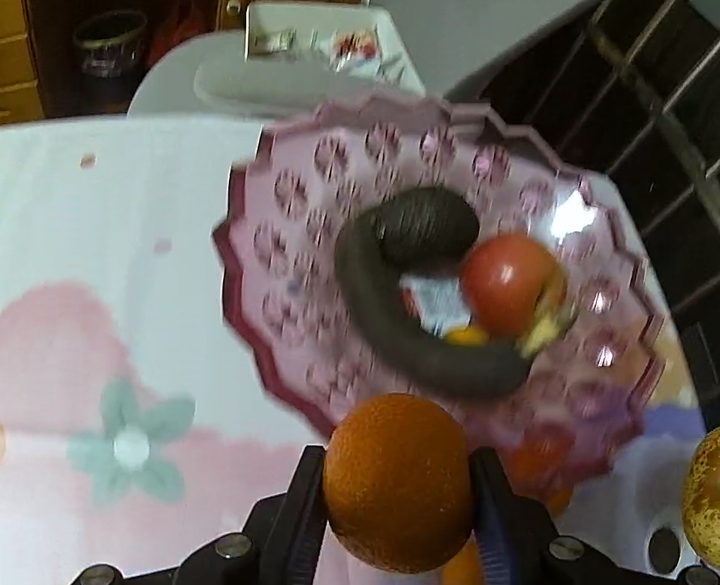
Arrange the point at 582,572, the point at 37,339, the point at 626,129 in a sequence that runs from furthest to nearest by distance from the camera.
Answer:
the point at 626,129 > the point at 37,339 > the point at 582,572

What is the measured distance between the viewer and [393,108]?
30.7cm

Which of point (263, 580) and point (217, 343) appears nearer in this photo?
point (263, 580)

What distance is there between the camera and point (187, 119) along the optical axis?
34.9 centimetres

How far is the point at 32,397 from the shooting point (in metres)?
0.215

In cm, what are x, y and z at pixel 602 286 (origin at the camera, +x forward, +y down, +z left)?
(29.3, -0.8, -16.9)

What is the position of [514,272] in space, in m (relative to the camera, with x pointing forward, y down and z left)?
(0.260, -0.013, -0.090)

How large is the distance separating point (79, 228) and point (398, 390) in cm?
24.0

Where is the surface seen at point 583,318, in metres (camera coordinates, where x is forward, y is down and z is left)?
(0.291, 0.015, -0.153)

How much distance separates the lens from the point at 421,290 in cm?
30.5

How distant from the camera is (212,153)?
33.4cm

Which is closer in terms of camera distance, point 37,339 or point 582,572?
point 582,572

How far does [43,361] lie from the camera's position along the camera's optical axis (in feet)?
0.746

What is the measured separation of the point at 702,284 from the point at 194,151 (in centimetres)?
55.1

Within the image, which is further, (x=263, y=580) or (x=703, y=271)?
(x=703, y=271)

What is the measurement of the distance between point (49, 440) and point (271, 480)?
0.131 m

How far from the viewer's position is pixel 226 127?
0.352 meters

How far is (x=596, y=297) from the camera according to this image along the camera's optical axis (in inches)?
11.52

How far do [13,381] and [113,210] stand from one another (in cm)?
13.4

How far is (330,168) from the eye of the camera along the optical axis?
0.294 m

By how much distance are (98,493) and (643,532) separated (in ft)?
1.165

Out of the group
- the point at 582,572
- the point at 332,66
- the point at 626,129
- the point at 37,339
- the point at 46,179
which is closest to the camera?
the point at 582,572

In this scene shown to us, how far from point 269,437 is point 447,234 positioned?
15.8 centimetres
